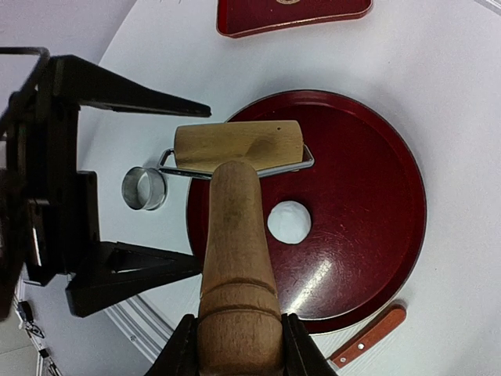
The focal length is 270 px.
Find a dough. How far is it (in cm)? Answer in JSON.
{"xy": [290, 219], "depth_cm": 30.3}
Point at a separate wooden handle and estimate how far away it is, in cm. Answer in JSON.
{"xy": [239, 315], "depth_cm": 7.5}
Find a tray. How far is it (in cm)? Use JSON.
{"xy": [240, 17], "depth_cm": 37.9}
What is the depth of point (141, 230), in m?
0.432
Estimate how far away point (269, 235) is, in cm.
34.2
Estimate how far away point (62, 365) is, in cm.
53.9
